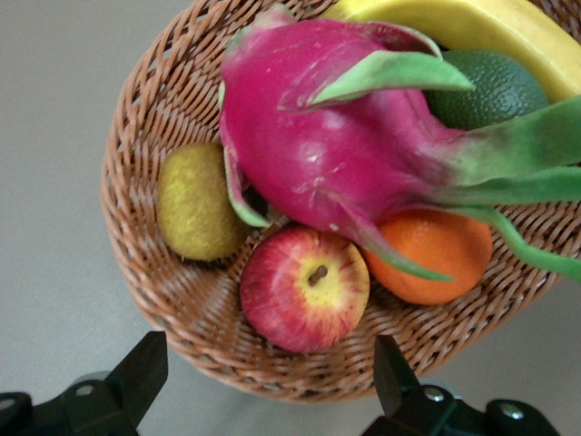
1. You're trying to reach the banana. Move left or right?
For the banana, it's right.
2. I need to line up with the magenta dragon fruit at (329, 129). How far sideways? Roughly is fine.
25 mm right, approximately.
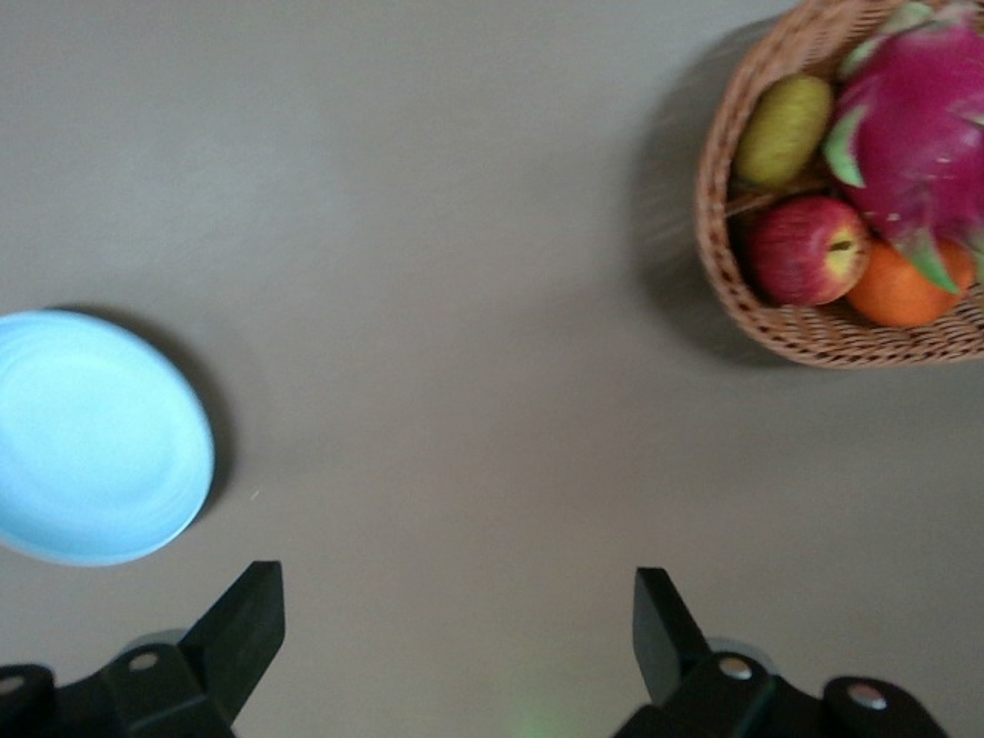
3. You're trying to reach the magenta dragon fruit. Move left or right?
For the magenta dragon fruit, it's right.
4. I need to line up with the apple at (807, 246). How far sideways? Roughly is fine.
199 mm right, approximately.
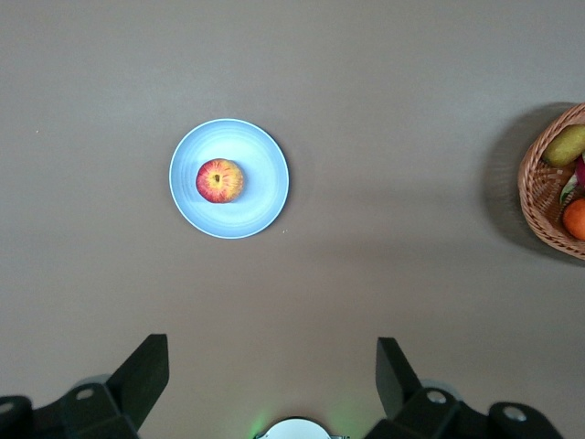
5. You're trying to reach the apple at (220, 177). Move left or right?
For the apple at (220, 177), it's left.
